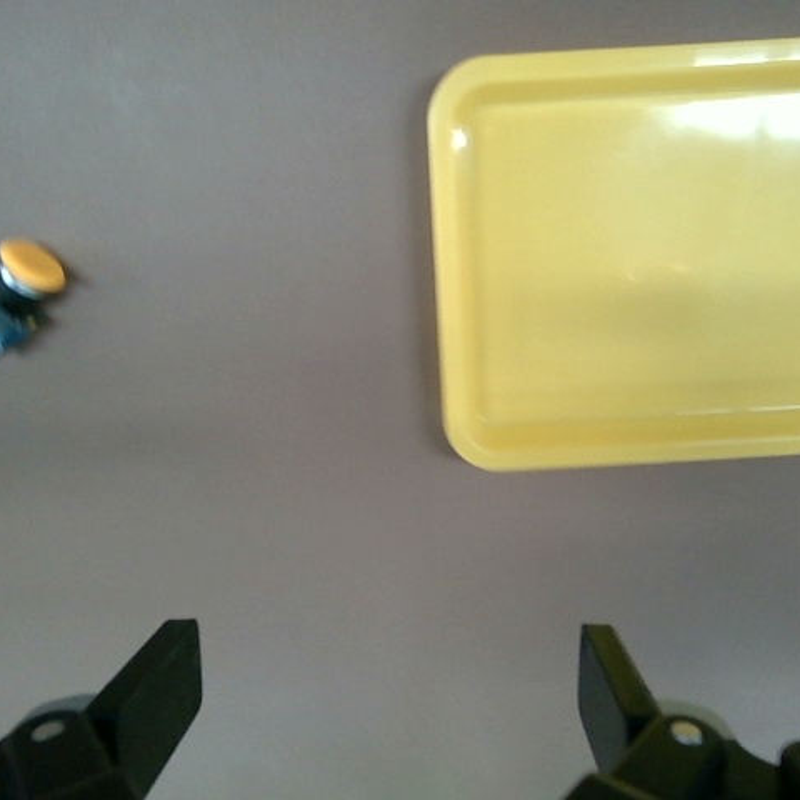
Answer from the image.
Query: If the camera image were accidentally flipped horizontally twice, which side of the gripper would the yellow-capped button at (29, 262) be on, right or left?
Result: left
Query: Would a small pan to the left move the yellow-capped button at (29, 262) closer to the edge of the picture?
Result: no
